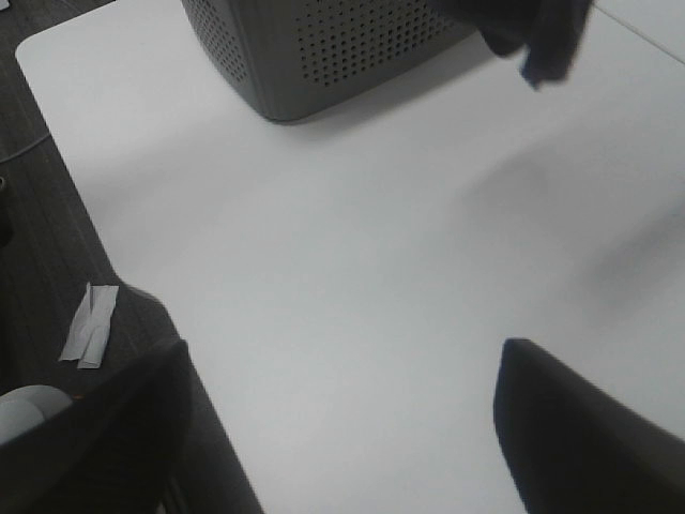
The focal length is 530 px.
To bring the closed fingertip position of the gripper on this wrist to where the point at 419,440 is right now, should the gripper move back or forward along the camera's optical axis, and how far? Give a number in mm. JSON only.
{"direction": "forward", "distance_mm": 261}

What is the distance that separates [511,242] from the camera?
46.1cm

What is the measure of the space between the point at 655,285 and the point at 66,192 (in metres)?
1.39

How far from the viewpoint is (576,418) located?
0.09 m

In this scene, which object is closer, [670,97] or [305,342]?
[305,342]

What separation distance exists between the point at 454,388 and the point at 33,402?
0.47 metres

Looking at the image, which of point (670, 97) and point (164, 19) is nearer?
point (670, 97)

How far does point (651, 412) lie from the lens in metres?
0.39

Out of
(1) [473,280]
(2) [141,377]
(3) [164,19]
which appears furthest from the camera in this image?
(3) [164,19]

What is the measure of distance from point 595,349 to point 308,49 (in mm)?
342

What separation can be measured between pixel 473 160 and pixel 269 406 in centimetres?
28.9

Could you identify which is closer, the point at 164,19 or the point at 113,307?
the point at 164,19

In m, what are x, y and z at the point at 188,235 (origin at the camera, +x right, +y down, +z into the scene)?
(-0.137, -0.003, 0.477)

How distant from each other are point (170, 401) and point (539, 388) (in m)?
0.07

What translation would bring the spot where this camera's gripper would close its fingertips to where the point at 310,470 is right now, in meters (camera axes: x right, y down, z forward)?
(-0.022, 0.130, 0.254)

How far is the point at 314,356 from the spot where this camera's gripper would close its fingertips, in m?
0.30

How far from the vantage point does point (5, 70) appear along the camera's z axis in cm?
165.8

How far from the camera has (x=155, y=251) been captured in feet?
1.54

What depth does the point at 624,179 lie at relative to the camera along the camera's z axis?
1.611 feet

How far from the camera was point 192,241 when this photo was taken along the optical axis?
47.4 cm

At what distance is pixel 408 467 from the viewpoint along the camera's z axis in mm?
372

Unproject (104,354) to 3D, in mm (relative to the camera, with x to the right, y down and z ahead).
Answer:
(-520, 254, 1178)

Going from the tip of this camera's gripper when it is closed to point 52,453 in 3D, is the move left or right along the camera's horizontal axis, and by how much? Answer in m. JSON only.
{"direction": "left", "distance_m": 0.039}

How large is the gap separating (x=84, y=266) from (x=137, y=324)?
0.738 ft

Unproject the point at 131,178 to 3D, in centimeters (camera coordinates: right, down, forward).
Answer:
(-20.2, -5.7, 51.3)

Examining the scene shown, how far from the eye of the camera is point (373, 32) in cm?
50.2

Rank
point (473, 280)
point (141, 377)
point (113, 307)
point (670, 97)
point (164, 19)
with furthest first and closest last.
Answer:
point (113, 307) > point (164, 19) > point (670, 97) > point (473, 280) > point (141, 377)
